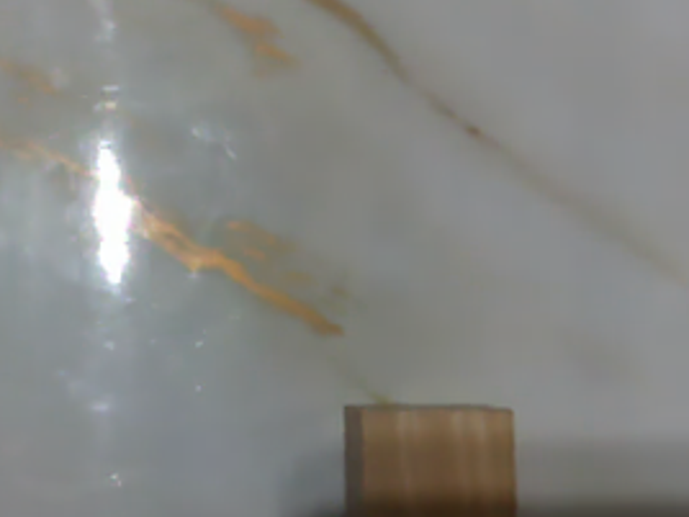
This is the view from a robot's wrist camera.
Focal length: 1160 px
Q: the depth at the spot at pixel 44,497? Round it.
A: 24 cm.
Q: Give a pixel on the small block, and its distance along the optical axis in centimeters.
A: 433,484, 22 cm
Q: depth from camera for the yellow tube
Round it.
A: The camera can't see the yellow tube from here.
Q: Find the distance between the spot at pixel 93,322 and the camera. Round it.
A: 25 cm.
